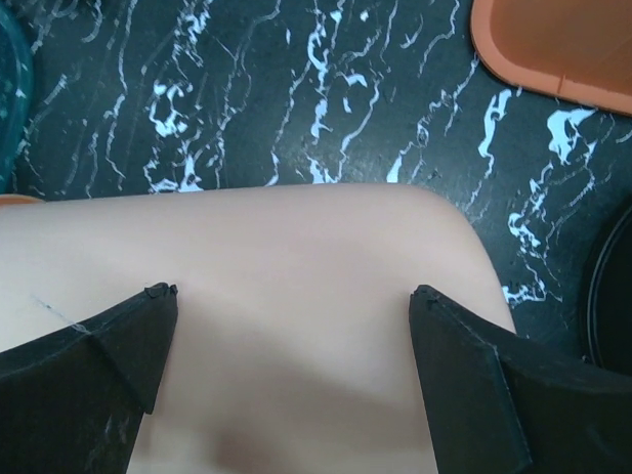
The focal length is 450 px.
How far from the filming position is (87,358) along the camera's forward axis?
9.1cm

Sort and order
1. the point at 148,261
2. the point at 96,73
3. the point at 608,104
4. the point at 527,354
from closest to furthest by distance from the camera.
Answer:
the point at 527,354 < the point at 148,261 < the point at 608,104 < the point at 96,73

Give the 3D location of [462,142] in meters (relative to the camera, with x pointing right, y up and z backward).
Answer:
(0.111, 0.072, -0.338)

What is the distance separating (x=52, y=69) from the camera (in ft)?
1.147

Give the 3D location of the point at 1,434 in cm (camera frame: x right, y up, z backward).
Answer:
(-4.7, -2.9, -6.4)

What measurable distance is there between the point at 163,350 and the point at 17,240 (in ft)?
0.276

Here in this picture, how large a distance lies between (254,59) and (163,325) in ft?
0.865

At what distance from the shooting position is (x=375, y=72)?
13.32 inches

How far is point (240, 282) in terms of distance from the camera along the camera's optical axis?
156mm

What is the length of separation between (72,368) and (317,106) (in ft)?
0.952

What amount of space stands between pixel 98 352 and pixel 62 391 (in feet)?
0.049

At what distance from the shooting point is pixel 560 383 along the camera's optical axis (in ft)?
0.206

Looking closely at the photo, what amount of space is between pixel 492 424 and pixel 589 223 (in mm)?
314

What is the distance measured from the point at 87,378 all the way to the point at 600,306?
35.6 centimetres

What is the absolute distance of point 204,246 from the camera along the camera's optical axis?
0.536ft

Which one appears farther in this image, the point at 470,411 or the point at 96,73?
the point at 96,73

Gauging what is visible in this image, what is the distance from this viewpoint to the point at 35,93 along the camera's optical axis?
13.85 inches

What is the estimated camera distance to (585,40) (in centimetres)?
28.2

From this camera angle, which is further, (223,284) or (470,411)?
(223,284)

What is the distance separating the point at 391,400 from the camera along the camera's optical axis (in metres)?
0.139

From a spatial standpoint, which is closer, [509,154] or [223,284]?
[223,284]

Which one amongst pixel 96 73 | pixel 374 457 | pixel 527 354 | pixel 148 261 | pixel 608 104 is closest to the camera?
pixel 527 354

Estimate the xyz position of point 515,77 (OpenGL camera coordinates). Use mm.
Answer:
(147, 118, -328)
